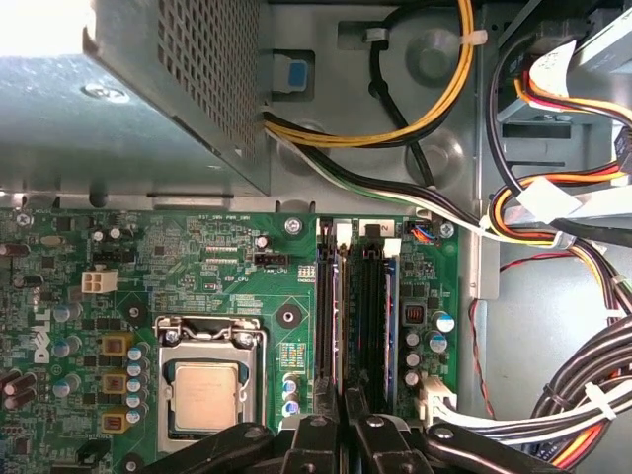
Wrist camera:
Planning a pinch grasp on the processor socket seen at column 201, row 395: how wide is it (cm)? 3.0 cm
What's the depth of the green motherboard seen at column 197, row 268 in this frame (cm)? 18.9 cm
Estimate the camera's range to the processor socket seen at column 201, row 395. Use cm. 18.3 cm
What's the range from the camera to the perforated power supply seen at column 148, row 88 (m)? 0.062 m
